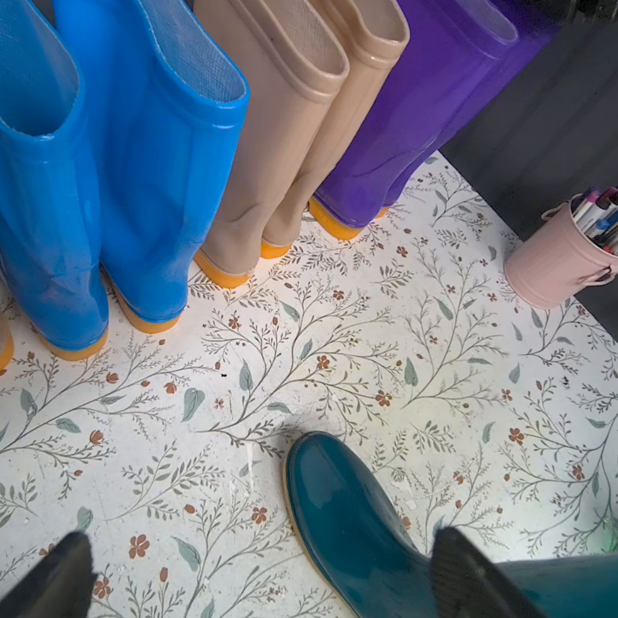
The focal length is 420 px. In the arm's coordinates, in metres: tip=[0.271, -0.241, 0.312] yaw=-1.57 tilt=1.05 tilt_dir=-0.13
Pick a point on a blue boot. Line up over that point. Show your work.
Blue boot: pixel (30, 214)
Spot straight below the gripper: (173, 581)
Offset right in the picture ≈ -0.105 m
Offset up in the picture ≈ 0.150 m
Picture right, in the arm's axes = (cos(yaw), sin(yaw)) = (cos(-1.57), sin(-1.57)) = (0.001, -1.000)
Picture up, in the arm's axes = (-sin(yaw), cos(yaw)) = (1.000, 0.001)
Move = offset right × picture right + offset up × picture up = -0.105 × (0.001, -1.000) + 0.150 × (1.000, 0.001) = (0.150, 0.105) m
New position = tip + move = (0.271, -0.241) + (0.150, 0.105) = (0.421, -0.136) m
Distance to move = √(0.150² + 0.105²) = 0.183 m
Lined up already (within 0.02 m)? 0.183 ≥ 0.02, so no
